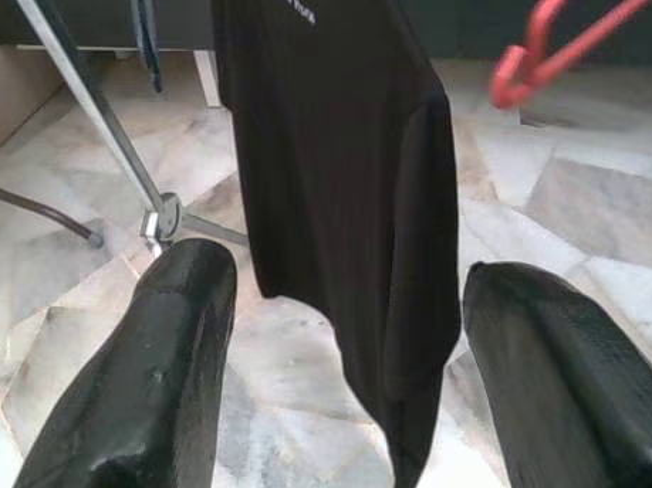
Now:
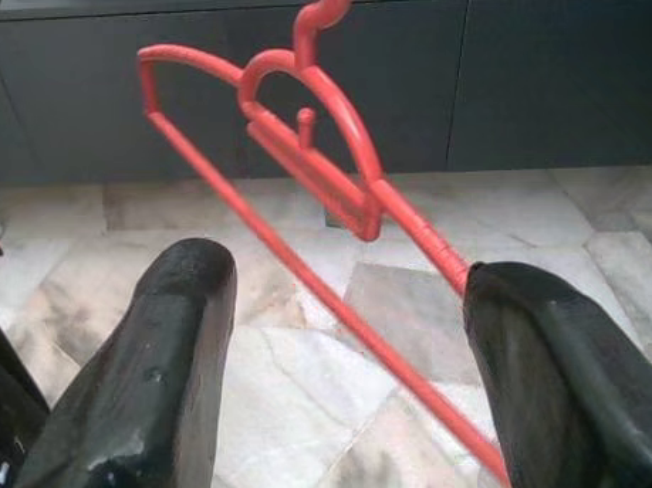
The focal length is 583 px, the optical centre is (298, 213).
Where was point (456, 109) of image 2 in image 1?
out of view
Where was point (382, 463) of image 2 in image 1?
hidden
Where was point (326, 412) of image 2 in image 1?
hidden
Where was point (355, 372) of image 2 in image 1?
[543, 243]
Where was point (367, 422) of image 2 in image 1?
hidden
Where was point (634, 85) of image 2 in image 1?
out of view
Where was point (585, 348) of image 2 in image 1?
on the gripper
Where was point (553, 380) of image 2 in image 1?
on the gripper
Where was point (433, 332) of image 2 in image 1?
[624, 222]
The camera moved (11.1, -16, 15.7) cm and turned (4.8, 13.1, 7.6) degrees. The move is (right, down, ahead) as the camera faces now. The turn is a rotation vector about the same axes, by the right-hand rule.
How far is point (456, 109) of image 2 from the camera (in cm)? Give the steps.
Same point in image 1: out of view, so can't triangulate
Estimated depth ≈ 94.3 cm
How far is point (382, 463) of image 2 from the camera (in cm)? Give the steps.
Same point in image 1: hidden, so can't triangulate
Estimated depth ≈ 84.5 cm
